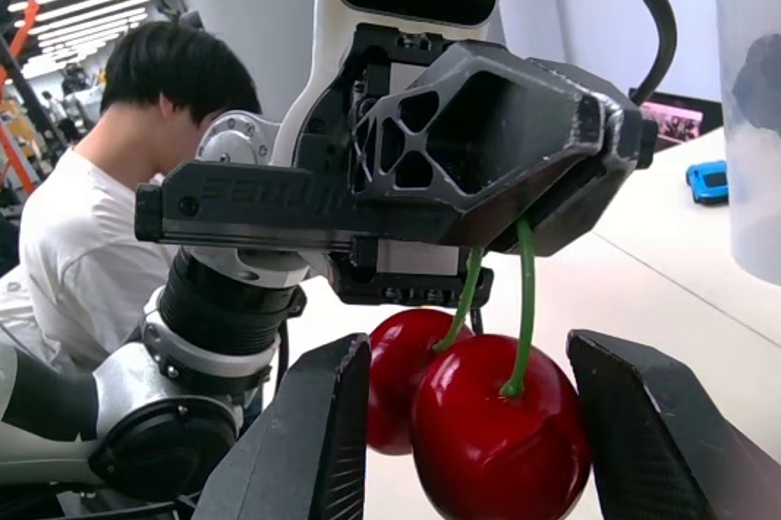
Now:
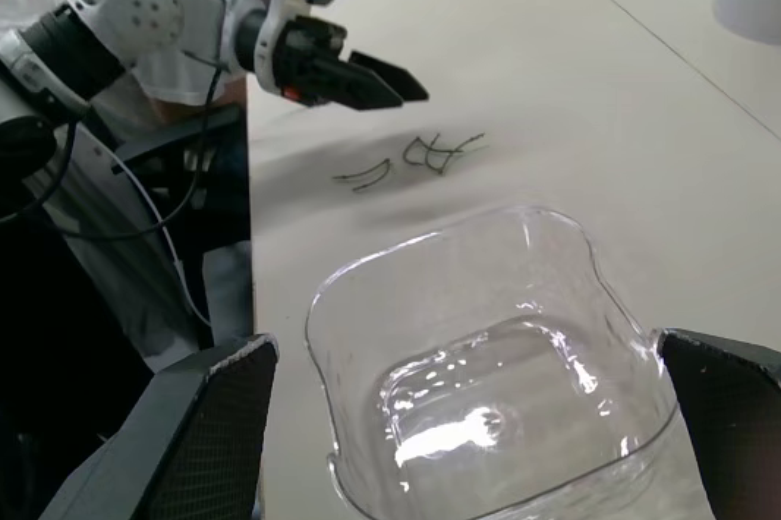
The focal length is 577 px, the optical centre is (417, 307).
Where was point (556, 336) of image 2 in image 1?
out of view
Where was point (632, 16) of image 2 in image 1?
[650, 268]
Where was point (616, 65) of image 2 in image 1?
[646, 318]
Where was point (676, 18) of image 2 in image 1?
[695, 267]
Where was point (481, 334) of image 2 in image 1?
out of view
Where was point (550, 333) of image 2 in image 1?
out of view
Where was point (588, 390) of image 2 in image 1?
out of view
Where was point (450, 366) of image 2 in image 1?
out of view
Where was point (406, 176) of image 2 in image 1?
hidden
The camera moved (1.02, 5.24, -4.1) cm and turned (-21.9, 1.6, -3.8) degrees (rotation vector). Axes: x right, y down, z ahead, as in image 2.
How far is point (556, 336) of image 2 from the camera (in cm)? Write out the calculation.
Same point in image 1: out of view, so can't triangulate
Estimated depth ≈ 33.0 cm
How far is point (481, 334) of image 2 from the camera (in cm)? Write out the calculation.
Same point in image 1: out of view, so can't triangulate
Estimated depth ≈ 34.5 cm
